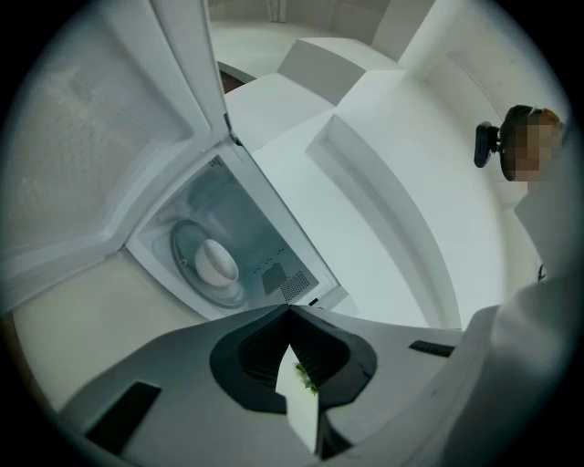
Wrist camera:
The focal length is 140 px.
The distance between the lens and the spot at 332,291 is 27cm.
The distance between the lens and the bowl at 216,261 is 25cm.
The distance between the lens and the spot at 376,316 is 55cm.
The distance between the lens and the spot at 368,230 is 57cm.
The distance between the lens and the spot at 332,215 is 56cm.
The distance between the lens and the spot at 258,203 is 18cm.
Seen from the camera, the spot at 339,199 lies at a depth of 57cm.
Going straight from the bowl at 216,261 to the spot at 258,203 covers 16cm.
